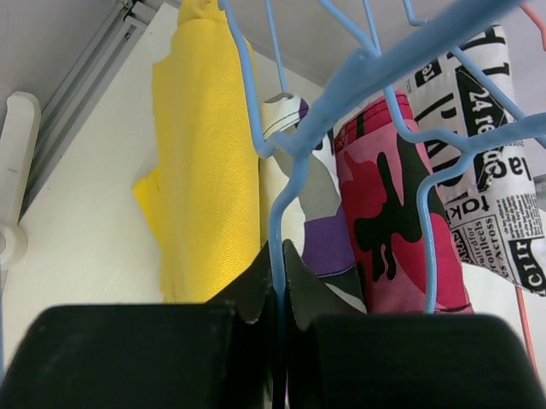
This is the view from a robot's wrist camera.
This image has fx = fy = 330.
Prompt: Can you measure the spot at 486,239 to the spot at 358,228? [cm]
Response: 10.4 cm

Prompt: Identify the one closer to the camera: the spot at 356,203 or the spot at 273,279.
Response: The spot at 273,279

Prompt: Work out which of the spot at 343,270 and the spot at 486,239 is closer to the camera.
Response: The spot at 343,270

Prompt: So how far is the spot at 343,270 from the spot at 273,279? [cm]
Response: 13.9 cm

Prompt: How much is the distance from the spot at 394,294 to the spot at 66,77? [cm]
Response: 51.2 cm

